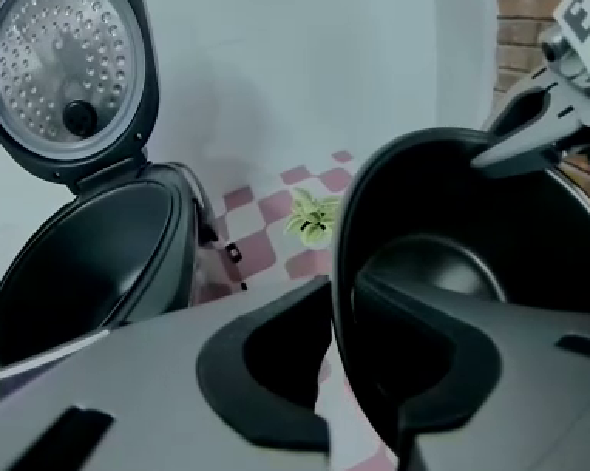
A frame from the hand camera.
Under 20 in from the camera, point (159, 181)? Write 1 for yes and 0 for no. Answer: 1
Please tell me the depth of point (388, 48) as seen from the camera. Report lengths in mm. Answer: 397 mm
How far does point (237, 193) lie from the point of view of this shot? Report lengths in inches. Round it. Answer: 21 in
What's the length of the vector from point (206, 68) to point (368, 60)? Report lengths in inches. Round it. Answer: 14 in
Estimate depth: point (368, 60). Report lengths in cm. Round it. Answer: 41 cm
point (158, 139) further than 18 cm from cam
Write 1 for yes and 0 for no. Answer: 1
